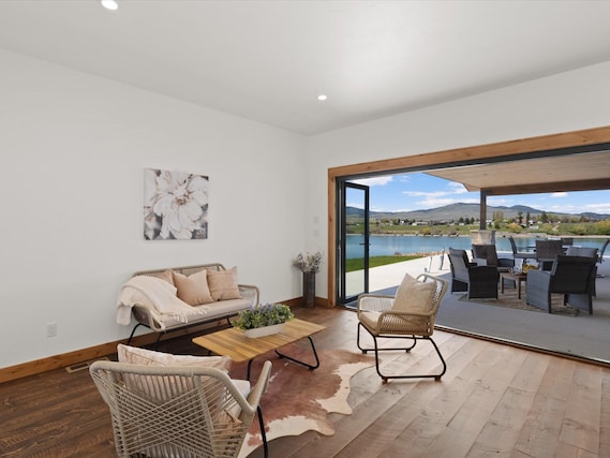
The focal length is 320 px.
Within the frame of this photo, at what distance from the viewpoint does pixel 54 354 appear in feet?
9.87

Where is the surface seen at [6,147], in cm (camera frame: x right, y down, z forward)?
(-266, -73, 274)

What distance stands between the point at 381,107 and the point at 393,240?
5386 millimetres

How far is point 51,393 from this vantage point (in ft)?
8.40

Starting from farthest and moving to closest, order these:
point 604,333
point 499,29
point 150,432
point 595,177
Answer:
point 595,177 → point 604,333 → point 499,29 → point 150,432

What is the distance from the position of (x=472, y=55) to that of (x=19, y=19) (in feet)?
12.4

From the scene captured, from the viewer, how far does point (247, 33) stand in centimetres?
260

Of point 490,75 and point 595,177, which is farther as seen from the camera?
point 595,177

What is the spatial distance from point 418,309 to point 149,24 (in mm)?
3345

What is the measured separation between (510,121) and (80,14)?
424cm

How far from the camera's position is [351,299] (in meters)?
5.75

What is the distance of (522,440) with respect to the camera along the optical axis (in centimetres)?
211

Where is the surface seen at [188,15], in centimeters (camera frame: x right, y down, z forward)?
(-88, -159, 236)

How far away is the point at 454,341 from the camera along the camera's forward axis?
12.9ft

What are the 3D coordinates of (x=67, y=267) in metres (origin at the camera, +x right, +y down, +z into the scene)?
(-2.37, 0.38, 3.08)

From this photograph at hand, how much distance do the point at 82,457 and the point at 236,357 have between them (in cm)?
104

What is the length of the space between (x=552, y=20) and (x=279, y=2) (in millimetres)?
2080

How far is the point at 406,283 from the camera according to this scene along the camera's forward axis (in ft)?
11.0

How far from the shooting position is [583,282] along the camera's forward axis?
15.9 ft

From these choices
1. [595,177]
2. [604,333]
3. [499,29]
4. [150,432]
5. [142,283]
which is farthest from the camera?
[595,177]

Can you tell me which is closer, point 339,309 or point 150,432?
point 150,432

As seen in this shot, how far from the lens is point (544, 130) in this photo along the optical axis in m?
3.53

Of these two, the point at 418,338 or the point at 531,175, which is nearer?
the point at 418,338
